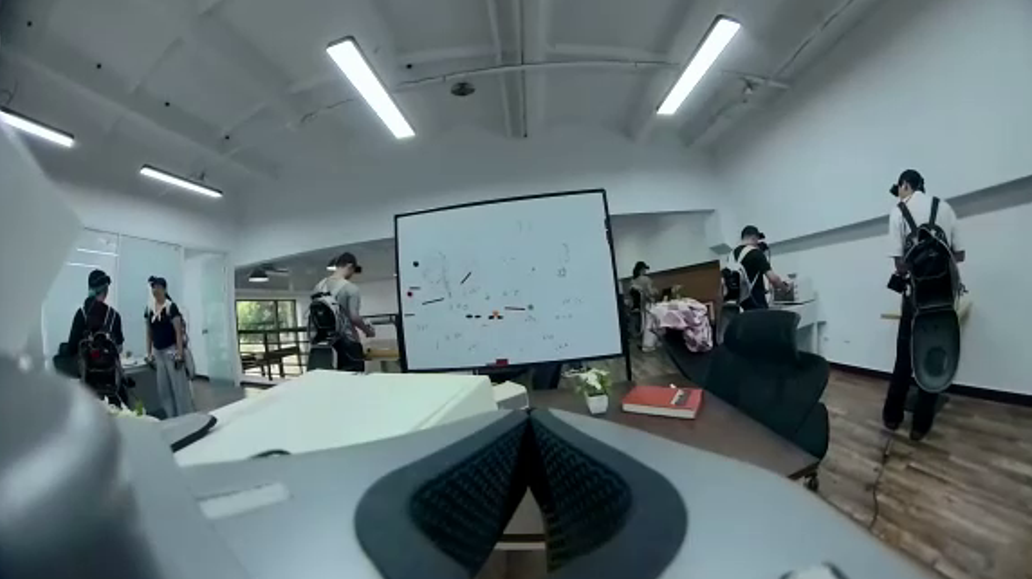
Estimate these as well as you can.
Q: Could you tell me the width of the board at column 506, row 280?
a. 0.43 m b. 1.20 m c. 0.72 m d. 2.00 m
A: b.
